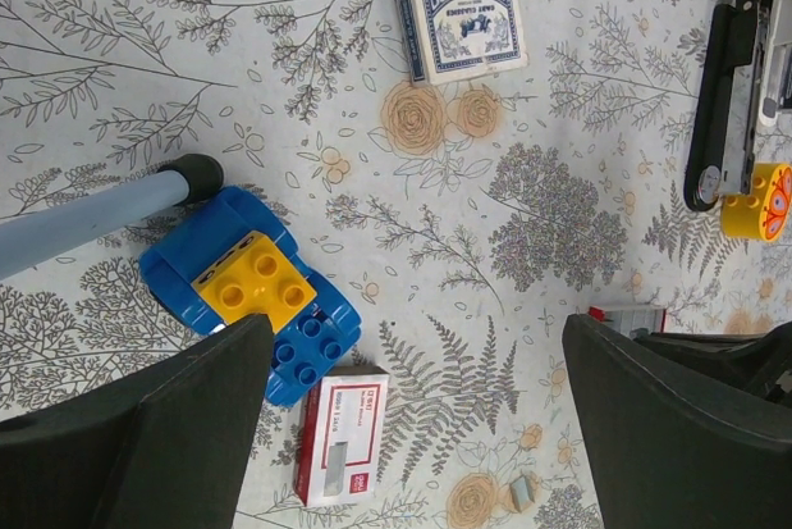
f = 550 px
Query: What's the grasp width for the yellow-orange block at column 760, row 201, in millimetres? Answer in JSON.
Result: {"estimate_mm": 51}
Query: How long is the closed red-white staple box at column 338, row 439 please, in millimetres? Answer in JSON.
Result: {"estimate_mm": 70}
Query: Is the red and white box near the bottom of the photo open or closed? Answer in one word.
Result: Closed
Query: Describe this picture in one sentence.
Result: Two dark gripper fingers reach over a cloth with a plant pattern, where toy blocks, small boxes, a pole and a stapler-like tool are scattered.
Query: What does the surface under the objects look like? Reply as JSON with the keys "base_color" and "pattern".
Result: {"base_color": "light grey", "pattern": "plants and flowers"}
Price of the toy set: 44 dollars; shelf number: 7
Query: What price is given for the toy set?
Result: 44 dollars
